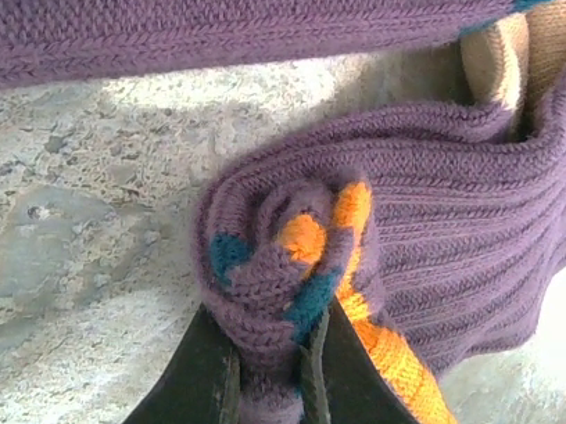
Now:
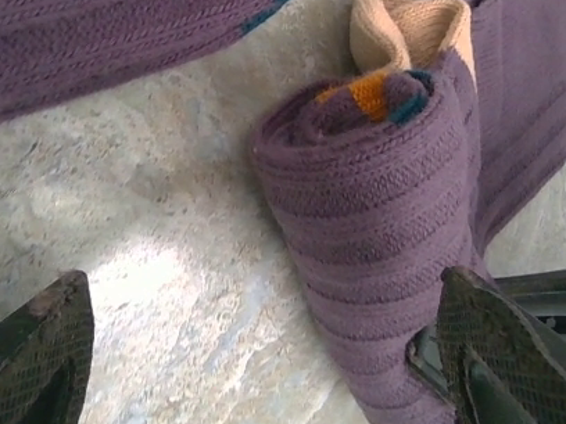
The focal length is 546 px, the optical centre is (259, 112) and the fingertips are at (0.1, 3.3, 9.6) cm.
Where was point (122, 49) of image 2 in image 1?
[357, 25]
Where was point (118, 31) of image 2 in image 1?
[358, 6]
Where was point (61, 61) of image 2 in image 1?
[300, 24]
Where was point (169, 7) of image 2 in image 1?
out of view
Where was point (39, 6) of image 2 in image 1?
out of view
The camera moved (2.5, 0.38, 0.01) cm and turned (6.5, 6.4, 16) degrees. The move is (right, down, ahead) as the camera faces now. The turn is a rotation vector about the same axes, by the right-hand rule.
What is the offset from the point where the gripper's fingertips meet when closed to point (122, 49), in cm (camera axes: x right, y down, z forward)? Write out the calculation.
Same point in image 1: (357, 25)
Lens distortion: small
Without the rotation = (357, 25) rotated by (-6.5, -6.4, -16) degrees = (276, 73)
Shift in x = 276 - 122 = 154 px
Pixels from centre = 276 - 259 = 17 px
Depth = (focal length × move right - pixels from centre × move ahead) / shift = (546 × 2.5 - 17 × 0.01) / 154 = (1365 - 0.17) / 154 = 1364.83 / 154 = 8.9 cm
Right of the camera = (x - centre x) × depth / focal length = (122 - 259) × 8.9 / 546 = -2.2 cm
Down from the camera = (y - centre y) × depth / focal length = (49 - 112) × 8.9 / 546 = -1.0 cm
Offset = (right, down, depth) - fingertips = (-2.2, -1.0, 8.9) - (0.1, 3.3, 9.6) = (-2.3, -4.3, -0.7) cm
Between the fingers? no
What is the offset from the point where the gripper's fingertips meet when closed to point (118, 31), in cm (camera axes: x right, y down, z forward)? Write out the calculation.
Same point in image 1: (358, 6)
Lens distortion: small
Without the rotation = (358, 6) rotated by (-6.5, -6.4, -16) degrees = (272, 55)
Shift in x = 272 - 118 = 154 px
Pixels from centre = 272 - 259 = 13 px
Depth = (focal length × move right - pixels from centre × move ahead) / shift = (546 × 2.5 - 13 × 0.01) / 154 = (1365 - 0.13) / 154 = 1364.87 / 154 = 8.9 cm
Right of the camera = (x - centre x) × depth / focal length = (118 - 259) × 8.9 / 546 = -2.3 cm
Down from the camera = (y - centre y) × depth / focal length = (31 - 112) × 8.9 / 546 = -1.3 cm
Offset = (right, down, depth) - fingertips = (-2.3, -1.3, 8.9) - (0.1, 3.3, 9.6) = (-2.4, -4.6, -0.7) cm
Between the fingers? no
